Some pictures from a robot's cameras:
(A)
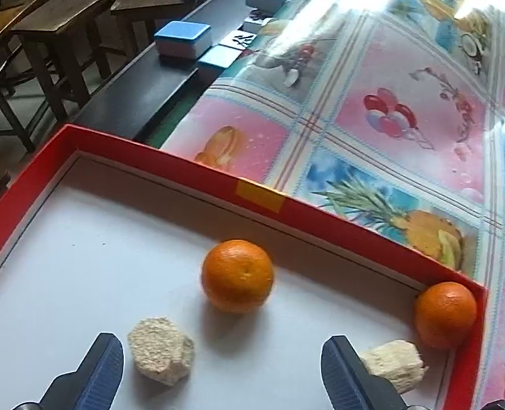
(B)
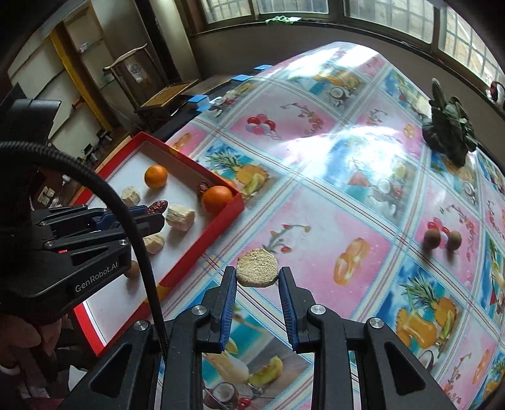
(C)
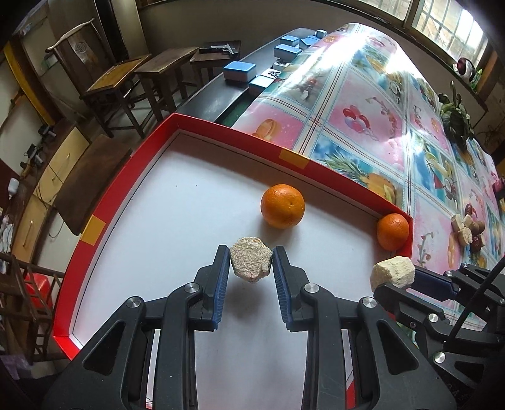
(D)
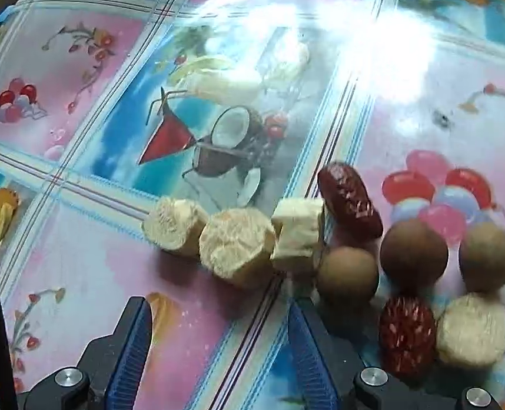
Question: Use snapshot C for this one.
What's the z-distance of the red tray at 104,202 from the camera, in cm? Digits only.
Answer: 13.1

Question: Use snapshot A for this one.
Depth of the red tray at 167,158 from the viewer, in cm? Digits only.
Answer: 19.3

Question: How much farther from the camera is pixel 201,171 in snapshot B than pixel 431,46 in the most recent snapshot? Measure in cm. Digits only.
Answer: 6.7

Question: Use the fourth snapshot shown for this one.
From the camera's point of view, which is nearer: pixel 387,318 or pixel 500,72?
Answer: pixel 387,318

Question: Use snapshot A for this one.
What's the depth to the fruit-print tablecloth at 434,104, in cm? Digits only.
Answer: 26.9

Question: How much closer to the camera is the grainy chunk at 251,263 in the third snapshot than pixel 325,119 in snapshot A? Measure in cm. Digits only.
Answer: 13.6

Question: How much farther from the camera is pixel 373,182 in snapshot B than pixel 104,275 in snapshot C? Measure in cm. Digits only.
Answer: 7.7

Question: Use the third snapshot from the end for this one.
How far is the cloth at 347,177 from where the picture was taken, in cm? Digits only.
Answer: 21.8

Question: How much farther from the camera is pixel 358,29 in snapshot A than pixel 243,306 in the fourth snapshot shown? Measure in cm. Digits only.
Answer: 13.9

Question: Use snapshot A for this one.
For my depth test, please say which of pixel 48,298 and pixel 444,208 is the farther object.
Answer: pixel 444,208

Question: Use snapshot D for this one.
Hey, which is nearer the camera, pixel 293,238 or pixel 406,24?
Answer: pixel 293,238

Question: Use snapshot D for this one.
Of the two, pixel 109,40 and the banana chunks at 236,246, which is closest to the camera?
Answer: banana chunks at 236,246

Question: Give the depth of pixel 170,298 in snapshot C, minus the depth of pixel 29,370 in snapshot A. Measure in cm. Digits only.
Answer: -7.5

